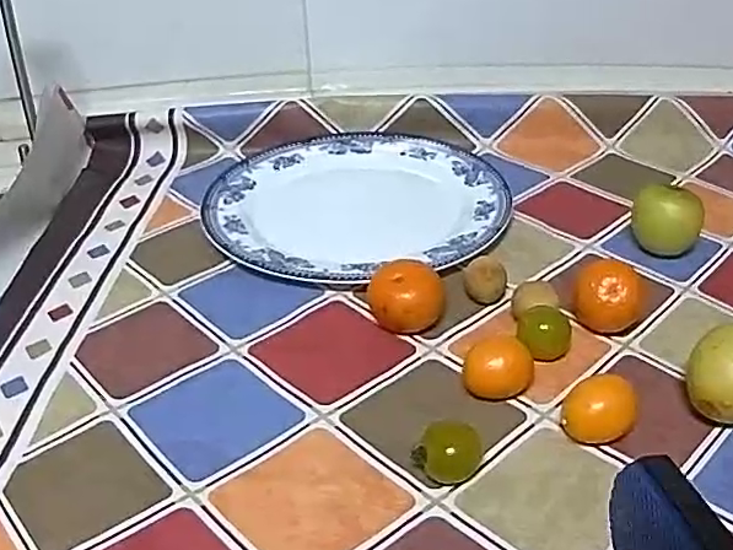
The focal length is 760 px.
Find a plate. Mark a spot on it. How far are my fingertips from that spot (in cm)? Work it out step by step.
Where the fingertips would meet: at (297, 442), depth ≈ 13.1 cm
Plate: at (359, 211), depth ≈ 53.3 cm
Forward = object depth - fingertip depth = 53.3 - 13.1 = 40.2 cm
Right of the fingertips ≈ 4.3 cm
Down from the fingertips ≈ -5.9 cm
Straight-line distance = √(forward² + right² + down²) = √(40.2² + 4.3² + (-5.9)²) = 40.9 cm
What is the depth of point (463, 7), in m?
0.600
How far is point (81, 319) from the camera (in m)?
0.450
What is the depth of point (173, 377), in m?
0.397
